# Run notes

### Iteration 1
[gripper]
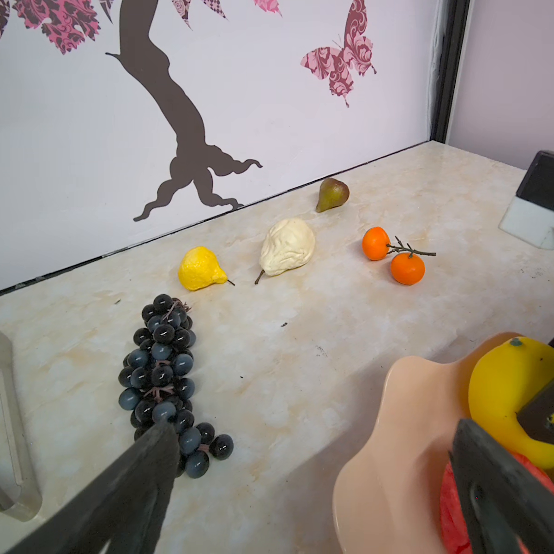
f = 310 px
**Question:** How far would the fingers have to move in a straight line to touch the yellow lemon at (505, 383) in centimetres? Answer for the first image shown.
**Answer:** Approximately 17.6cm.


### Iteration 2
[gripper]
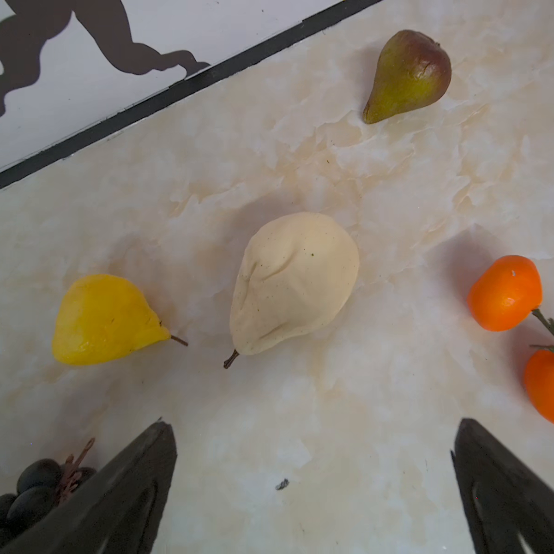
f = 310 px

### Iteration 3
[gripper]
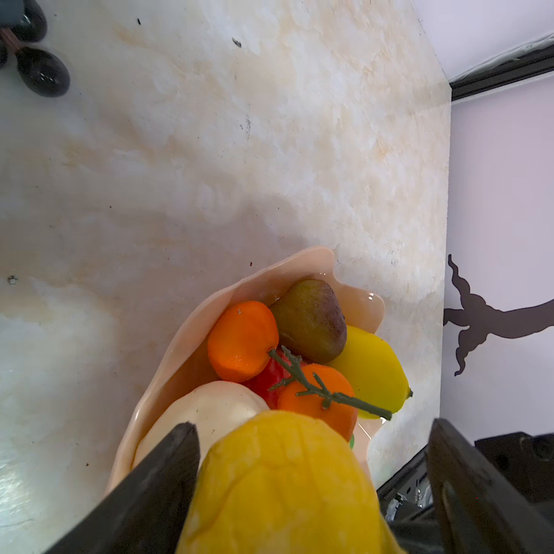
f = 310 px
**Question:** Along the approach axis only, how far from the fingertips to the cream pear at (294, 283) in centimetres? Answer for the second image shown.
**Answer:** Approximately 7.7cm.

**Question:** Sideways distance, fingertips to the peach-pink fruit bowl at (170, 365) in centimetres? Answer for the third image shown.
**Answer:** 6.2cm left.

